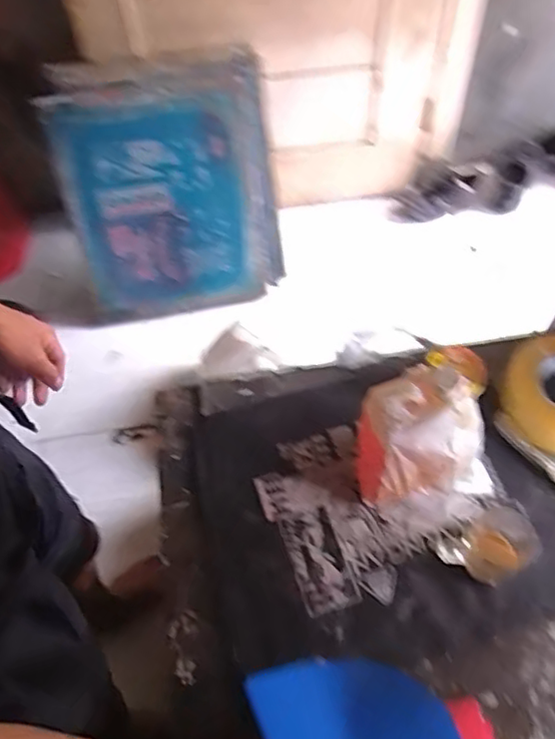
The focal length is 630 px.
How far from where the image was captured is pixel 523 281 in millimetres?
1895

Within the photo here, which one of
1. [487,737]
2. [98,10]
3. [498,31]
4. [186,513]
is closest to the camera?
[487,737]

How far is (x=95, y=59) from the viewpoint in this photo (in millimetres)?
1401

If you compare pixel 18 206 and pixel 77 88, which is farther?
pixel 18 206

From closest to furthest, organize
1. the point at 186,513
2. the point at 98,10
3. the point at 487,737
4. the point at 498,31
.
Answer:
the point at 487,737
the point at 186,513
the point at 98,10
the point at 498,31

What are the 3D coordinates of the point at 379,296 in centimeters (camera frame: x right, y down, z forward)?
(30.6, -21.1, 184.9)

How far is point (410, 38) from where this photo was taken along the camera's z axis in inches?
59.55

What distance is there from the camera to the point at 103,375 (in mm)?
1622

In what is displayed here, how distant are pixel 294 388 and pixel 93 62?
0.972 m

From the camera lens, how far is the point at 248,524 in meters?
0.762

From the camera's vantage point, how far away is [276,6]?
53.93 inches

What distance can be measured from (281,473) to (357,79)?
46.26 inches

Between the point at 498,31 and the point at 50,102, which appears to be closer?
the point at 50,102

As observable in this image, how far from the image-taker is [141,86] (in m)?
1.411

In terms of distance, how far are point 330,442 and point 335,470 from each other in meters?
0.038

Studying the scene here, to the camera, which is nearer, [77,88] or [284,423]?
[284,423]

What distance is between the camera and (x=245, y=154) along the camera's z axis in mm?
1503

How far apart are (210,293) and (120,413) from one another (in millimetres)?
404

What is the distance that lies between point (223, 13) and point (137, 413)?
921 millimetres

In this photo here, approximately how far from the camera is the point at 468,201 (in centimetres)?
187.7

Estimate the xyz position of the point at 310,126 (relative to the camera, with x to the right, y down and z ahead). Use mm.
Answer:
(90, -625, 1644)

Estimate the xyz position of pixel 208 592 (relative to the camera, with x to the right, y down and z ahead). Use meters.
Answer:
(-0.080, 0.262, 0.721)

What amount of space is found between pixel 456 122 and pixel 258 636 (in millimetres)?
1580
